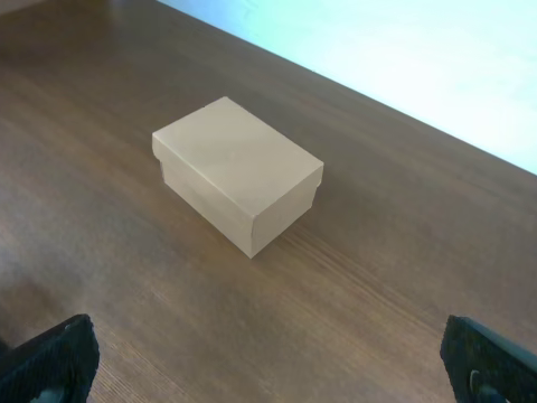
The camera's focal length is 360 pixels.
Prompt: What's the approach-axis offset to the box located at x=243, y=174 from the fingertips, in metres?
Response: 0.365 m

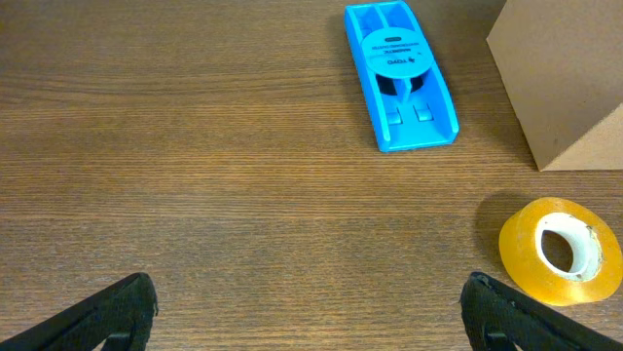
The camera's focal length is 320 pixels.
Prompt: What's the approach-axis offset to the box located at x=555, y=40 from the fingertips, in metres?
Response: 0.142 m

